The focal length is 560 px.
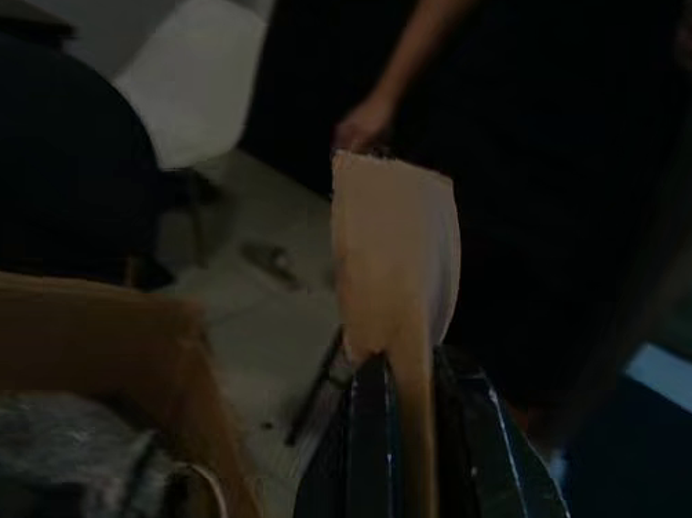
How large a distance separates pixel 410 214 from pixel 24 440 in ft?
1.244

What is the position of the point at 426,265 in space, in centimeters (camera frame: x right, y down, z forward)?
(1.7, 0.1, 11.3)

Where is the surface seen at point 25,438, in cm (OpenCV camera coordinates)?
(-22.3, 12.6, 38.9)

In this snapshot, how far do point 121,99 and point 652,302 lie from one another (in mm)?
793

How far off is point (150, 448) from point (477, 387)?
14.77 inches

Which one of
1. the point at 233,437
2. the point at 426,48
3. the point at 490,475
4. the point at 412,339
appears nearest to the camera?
the point at 490,475

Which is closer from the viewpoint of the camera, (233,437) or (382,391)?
(382,391)

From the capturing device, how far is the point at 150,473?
392 millimetres

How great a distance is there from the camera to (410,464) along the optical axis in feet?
0.262

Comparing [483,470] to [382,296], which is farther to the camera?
[382,296]

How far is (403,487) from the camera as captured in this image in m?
0.076

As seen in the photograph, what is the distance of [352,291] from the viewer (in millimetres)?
117

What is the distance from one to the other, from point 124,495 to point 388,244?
1.076ft

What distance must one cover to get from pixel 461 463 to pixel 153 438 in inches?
15.03

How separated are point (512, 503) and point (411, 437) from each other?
2.1 cm

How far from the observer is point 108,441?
0.405 metres

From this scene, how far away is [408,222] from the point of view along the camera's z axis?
0.405 feet

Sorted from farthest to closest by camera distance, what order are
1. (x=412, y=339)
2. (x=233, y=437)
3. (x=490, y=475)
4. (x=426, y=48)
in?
1. (x=426, y=48)
2. (x=233, y=437)
3. (x=412, y=339)
4. (x=490, y=475)

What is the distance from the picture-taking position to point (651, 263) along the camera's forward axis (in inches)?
33.11

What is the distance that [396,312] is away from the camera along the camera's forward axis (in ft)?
0.352

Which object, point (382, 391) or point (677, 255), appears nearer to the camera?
point (382, 391)

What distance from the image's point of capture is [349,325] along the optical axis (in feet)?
0.373

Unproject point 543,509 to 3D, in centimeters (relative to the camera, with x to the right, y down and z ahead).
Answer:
(2.4, 3.0, 6.6)
